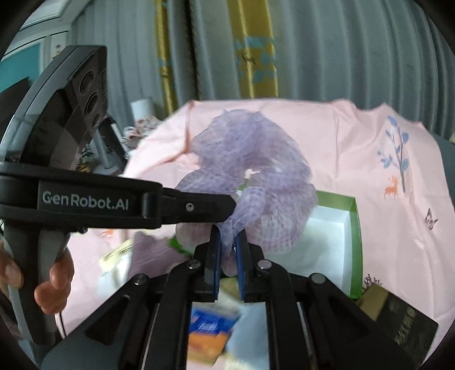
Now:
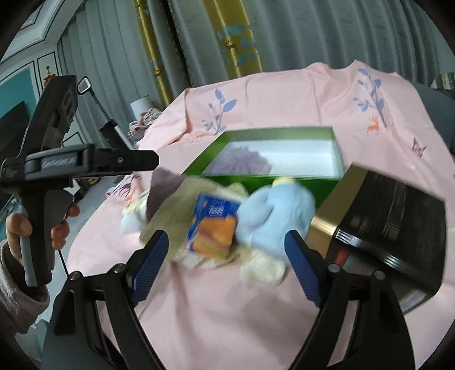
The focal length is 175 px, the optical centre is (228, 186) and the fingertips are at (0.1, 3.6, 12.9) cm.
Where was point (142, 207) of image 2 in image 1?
[120, 270]
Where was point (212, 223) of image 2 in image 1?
[202, 339]
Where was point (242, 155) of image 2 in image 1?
[249, 217]
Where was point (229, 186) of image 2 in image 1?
[225, 281]
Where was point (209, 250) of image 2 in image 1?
[195, 356]
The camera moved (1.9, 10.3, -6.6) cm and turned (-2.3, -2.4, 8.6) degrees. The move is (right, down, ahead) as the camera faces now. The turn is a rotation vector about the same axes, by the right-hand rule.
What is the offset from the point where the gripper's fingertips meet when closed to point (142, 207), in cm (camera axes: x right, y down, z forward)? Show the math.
In image 1: (120, 270)
Lens distortion: too large to triangulate
Estimated depth ≈ 29.1 cm
Right of the camera ≈ -15.7 cm
Down from the camera ≈ 3.9 cm
Offset = (right, down, depth) - fingertips = (-15.7, 3.9, 29.1) - (0.1, 3.6, 12.9) = (-15.8, 0.3, 16.2) cm
Is that point where the fingertips would close? no
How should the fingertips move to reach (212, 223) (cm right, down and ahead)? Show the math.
In image 1: (202, 339)
Lens distortion: too large to triangulate
Estimated depth ≈ 19.3 cm
Right of the camera = (x - centre x) · depth / focal length = (212 - 228) · 19.3 / 175 = -1.8 cm
Down from the camera = (y - centre y) · depth / focal length = (223 - 186) · 19.3 / 175 = 4.1 cm
Offset = (right, down, depth) - fingertips = (-1.8, 4.1, 19.3) - (0.1, 3.6, 12.9) = (-1.9, 0.5, 6.4) cm
Is that point where the fingertips would close? no
